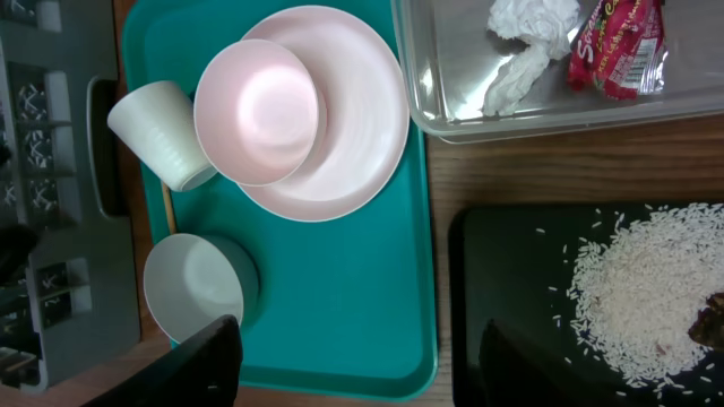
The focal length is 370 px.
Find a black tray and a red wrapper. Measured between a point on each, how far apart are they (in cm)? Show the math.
Black tray: at (506, 258), depth ≈ 31.0 cm
Red wrapper: at (619, 50), depth ≈ 23.7 cm
Gap across the image ≈ 15.3 cm
Depth gap = 31.0 - 23.7 = 7.3 cm
Straight-line distance = √(gap across the image² + depth gap²) = √(15.3² + 7.3²) = 17.0 cm
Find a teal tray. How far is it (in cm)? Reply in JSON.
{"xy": [341, 337], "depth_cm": 36.8}
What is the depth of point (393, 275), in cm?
34.2
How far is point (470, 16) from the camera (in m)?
0.288
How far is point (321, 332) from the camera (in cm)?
37.4
